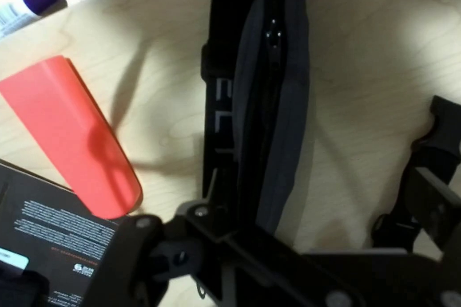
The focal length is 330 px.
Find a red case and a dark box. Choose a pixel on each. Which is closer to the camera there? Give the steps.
Red case: at (72, 138), depth ≈ 20.5 cm
Dark box: at (54, 227), depth ≈ 23.4 cm
Depths: 20.5 < 23.4
Closer: red case
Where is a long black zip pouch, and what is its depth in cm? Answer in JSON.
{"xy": [271, 121], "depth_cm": 18.9}
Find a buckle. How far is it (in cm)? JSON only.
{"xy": [449, 125], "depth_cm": 20.9}
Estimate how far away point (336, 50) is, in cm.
20.6
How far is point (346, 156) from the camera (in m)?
0.229
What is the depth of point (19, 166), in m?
0.230
